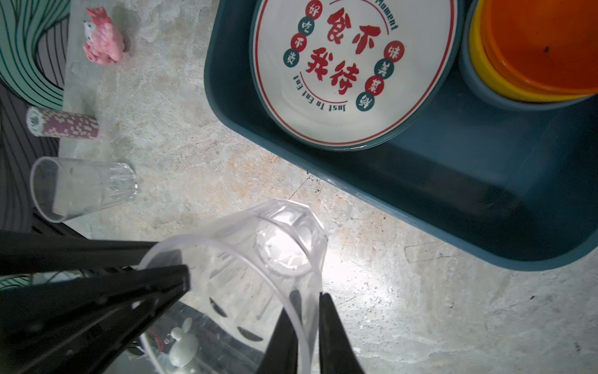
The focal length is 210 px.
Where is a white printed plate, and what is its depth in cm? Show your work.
Position in the image: (349, 61)
Edge pixels: (252, 75), (443, 75)
Apparent span = 443 − 252 = 191 px
Real span ≈ 18.4 cm
Depth = focal length × real span ÷ apparent span = 210 × 18.4 ÷ 191 = 20.2 cm
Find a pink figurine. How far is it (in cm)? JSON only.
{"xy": [104, 44], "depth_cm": 30.2}
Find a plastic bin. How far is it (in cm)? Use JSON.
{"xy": [486, 175], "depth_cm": 21.5}
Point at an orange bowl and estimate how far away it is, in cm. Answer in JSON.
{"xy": [538, 35], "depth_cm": 15.5}
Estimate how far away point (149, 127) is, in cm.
33.7
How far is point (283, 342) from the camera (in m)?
0.066
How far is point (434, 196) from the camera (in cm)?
23.0
